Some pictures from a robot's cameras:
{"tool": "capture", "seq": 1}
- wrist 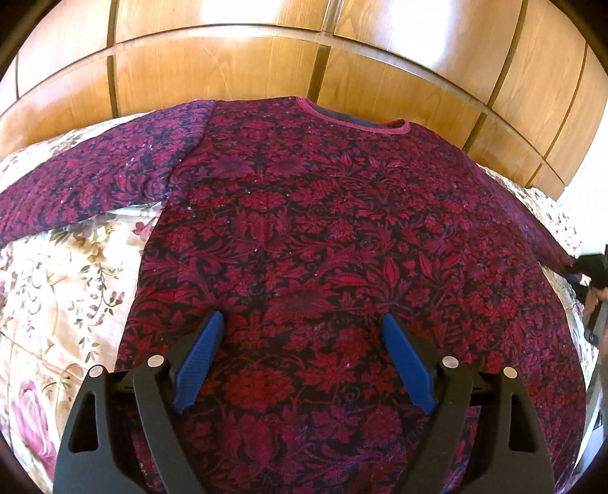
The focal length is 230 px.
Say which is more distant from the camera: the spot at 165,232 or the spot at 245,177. the spot at 245,177
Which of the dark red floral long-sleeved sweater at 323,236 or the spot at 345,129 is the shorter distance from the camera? the dark red floral long-sleeved sweater at 323,236
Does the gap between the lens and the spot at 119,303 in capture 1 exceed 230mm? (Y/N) N
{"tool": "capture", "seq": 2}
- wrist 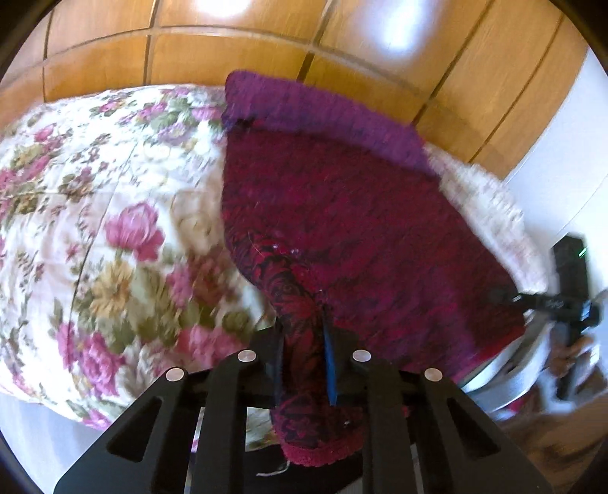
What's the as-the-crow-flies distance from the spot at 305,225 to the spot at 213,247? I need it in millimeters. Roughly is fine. about 80mm
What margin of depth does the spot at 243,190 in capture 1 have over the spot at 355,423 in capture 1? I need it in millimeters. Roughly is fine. about 70mm
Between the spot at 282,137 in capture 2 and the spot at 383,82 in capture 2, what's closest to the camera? the spot at 282,137 in capture 2
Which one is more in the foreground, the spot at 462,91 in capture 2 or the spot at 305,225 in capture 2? the spot at 305,225 in capture 2
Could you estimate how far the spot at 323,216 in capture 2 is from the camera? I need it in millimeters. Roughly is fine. about 209mm
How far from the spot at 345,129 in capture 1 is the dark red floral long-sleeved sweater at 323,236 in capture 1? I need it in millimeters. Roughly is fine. about 160mm
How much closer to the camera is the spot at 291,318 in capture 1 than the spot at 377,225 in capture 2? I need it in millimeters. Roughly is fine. 114mm
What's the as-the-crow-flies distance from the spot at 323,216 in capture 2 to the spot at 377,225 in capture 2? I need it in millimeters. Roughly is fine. about 55mm
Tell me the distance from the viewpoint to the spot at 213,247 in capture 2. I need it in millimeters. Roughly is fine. about 186mm
